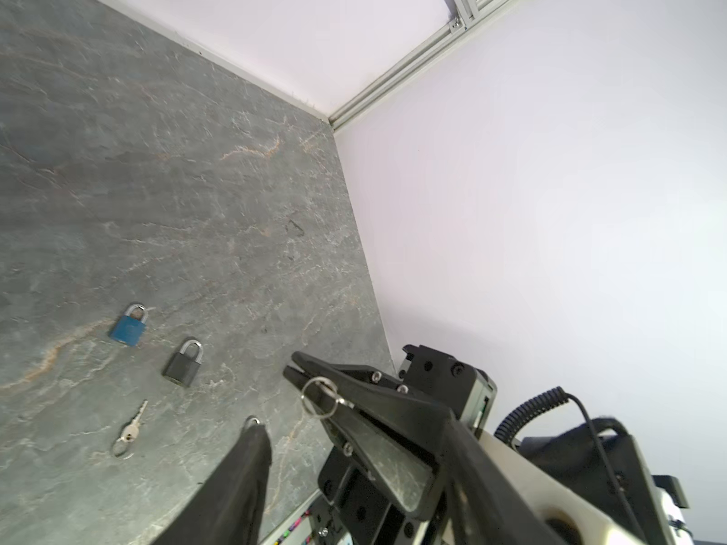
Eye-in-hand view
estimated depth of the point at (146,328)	34.7 cm.
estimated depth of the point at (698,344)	54.1 cm.
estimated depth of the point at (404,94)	75.8 cm.
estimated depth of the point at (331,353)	59.0 cm.
